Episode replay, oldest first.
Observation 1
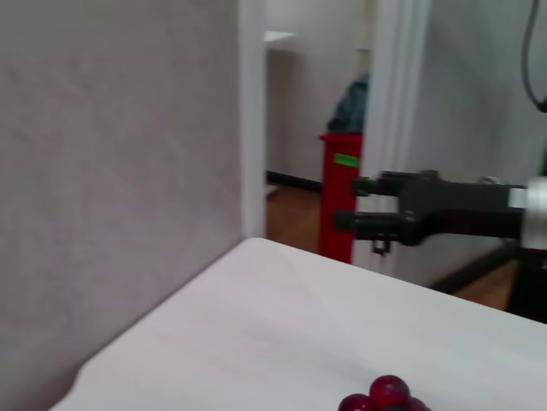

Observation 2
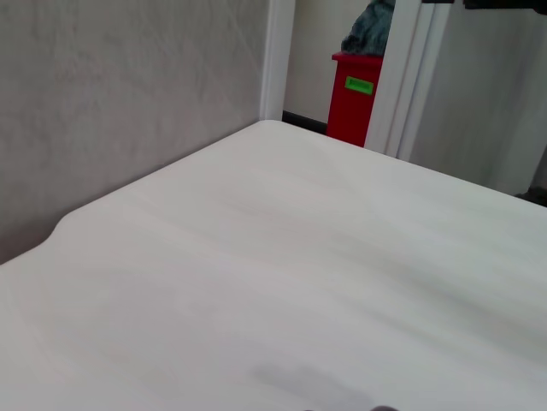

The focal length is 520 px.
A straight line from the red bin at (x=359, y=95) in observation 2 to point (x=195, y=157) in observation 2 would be 1194 millimeters long.
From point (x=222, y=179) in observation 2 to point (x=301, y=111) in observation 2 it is 2110 millimeters.
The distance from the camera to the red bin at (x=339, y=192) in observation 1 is 1992 millimeters.
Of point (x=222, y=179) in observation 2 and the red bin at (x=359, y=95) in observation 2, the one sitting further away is the red bin at (x=359, y=95) in observation 2.
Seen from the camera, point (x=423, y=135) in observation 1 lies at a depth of 1623 millimeters.
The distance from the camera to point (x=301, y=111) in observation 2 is 2686 millimeters.
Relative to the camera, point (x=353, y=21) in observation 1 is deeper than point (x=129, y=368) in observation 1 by 1682 millimeters.
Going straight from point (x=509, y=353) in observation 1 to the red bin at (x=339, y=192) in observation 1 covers 1324 millimeters.
